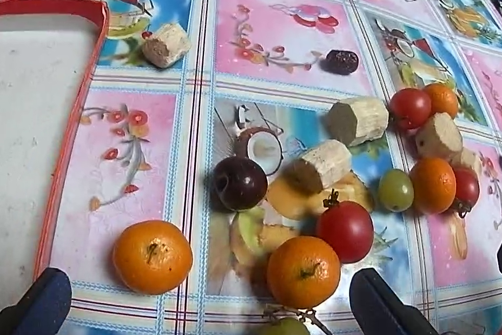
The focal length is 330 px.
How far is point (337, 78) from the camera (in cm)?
23.1
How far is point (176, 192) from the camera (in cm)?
17.7
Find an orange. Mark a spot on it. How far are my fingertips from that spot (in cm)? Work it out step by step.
Where the fingertips would meet: at (210, 260), depth ≈ 13.1 cm
Orange: at (153, 257), depth ≈ 13.3 cm
Ahead = object depth - fingertip depth = 13.3 - 13.1 = 0.2 cm
Right of the fingertips ≈ -2.4 cm
Down from the fingertips ≈ 0.0 cm
Distance = √(ahead² + right² + down²) = √(0.2² + (-2.4)² + 0.0²) = 2.4 cm
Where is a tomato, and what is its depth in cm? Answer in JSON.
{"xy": [411, 104], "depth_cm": 19.7}
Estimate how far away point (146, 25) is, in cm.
23.4
